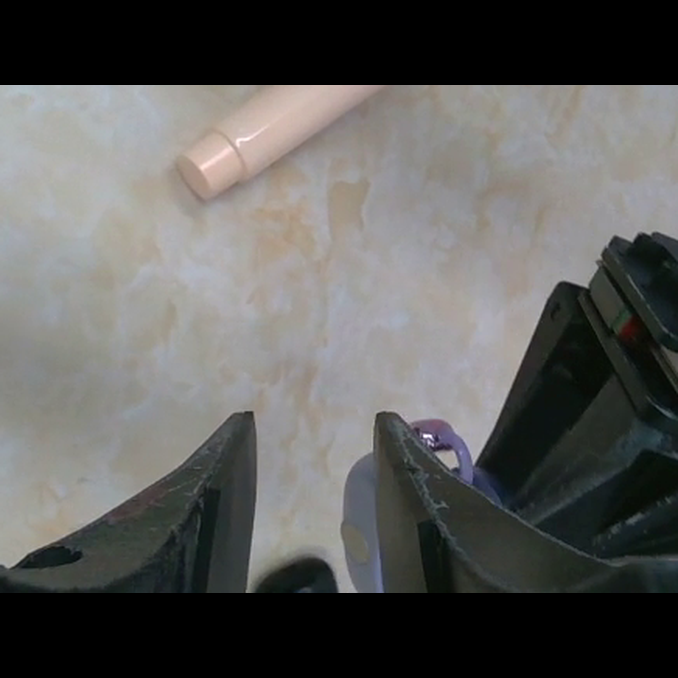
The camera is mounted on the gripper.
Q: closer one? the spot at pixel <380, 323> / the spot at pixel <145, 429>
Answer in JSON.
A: {"value": "spot at pixel <145, 429>"}
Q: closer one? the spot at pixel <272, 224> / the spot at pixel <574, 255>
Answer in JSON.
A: {"value": "spot at pixel <272, 224>"}
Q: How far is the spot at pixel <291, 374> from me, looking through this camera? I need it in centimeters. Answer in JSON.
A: {"value_cm": 38.1}
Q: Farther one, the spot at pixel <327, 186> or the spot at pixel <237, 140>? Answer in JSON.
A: {"value": "spot at pixel <327, 186>"}
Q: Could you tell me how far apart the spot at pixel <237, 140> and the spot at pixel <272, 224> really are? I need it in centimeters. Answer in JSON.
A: {"value_cm": 5.7}
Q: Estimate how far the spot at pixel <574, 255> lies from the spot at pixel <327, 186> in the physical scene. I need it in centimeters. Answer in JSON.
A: {"value_cm": 23.0}
